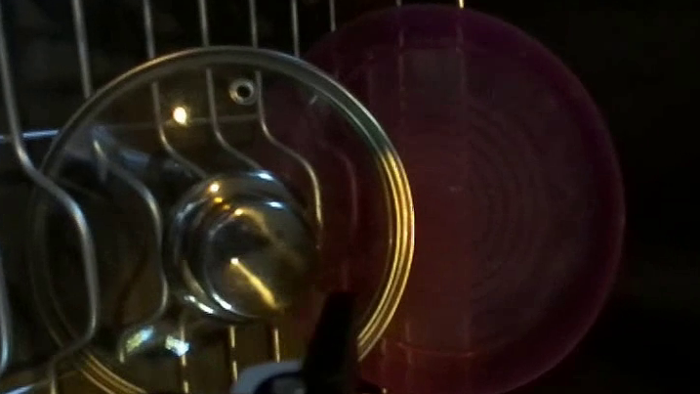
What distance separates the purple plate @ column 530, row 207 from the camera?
32.1cm
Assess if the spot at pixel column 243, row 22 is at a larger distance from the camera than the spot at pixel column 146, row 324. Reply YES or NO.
YES
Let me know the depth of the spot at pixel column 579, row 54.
38.8cm
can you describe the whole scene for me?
it's a dark scene with a wire rack whose bent metal bars run up and down on the left. a see-through lid with a shiny metal knob and rim overlaps a round, translucent-looking purplish-red piece on the right. a dark shape, maybe part of a gripper, pokes in at the bottom, and the far right is almost black.
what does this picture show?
a clear pot lid with a metal rim and a reddish-purple round dish or lid are sitting by a metal wire rack in dim light.
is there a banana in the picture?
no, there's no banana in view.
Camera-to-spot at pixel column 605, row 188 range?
29.2cm
